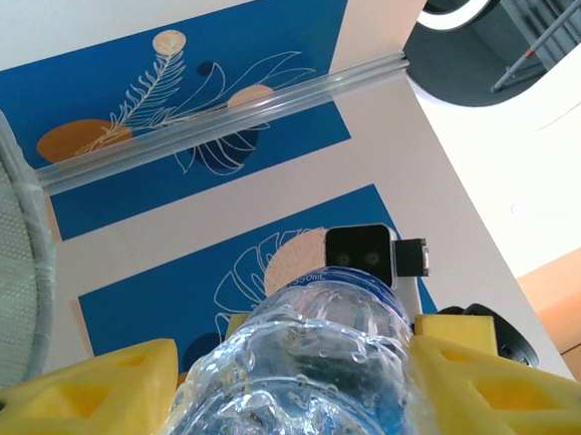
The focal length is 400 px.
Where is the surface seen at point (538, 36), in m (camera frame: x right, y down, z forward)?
(1.218, -0.890, 1.919)

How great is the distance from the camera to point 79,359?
67.8 cm

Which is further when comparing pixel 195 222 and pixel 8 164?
pixel 195 222

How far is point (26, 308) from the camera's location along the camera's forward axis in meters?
0.241

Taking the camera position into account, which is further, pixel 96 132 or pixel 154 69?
pixel 96 132

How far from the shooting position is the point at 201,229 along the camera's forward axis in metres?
0.768

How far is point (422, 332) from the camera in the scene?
13.7 centimetres

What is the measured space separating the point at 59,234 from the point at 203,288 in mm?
291

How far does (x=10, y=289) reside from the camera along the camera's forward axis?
0.246 meters

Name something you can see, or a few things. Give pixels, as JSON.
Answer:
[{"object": "wrinkled clear bottle", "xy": [305, 371]}]

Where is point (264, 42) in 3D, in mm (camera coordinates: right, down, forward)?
(-45, -299, 666)

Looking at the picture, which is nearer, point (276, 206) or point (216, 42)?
point (216, 42)

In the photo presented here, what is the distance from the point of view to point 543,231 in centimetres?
201.9

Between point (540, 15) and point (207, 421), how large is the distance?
2411 millimetres

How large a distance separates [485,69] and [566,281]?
1666 millimetres

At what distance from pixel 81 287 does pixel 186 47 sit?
0.462 meters

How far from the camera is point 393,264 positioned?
23.5 cm

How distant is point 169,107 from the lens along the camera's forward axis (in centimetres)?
72.2
